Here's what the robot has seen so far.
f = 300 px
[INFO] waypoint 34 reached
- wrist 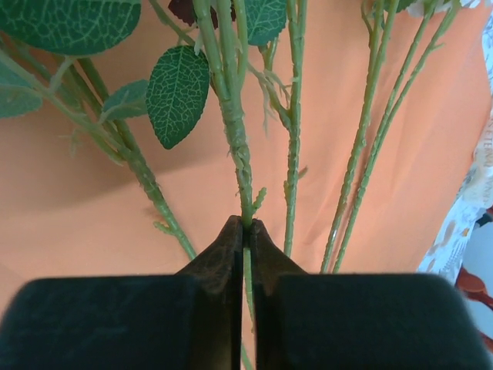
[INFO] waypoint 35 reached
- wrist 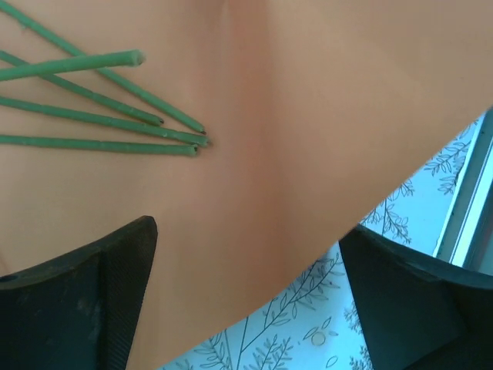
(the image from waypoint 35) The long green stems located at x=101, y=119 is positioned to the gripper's left.
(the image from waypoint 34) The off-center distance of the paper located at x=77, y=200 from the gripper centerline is 74 millimeters to the left.
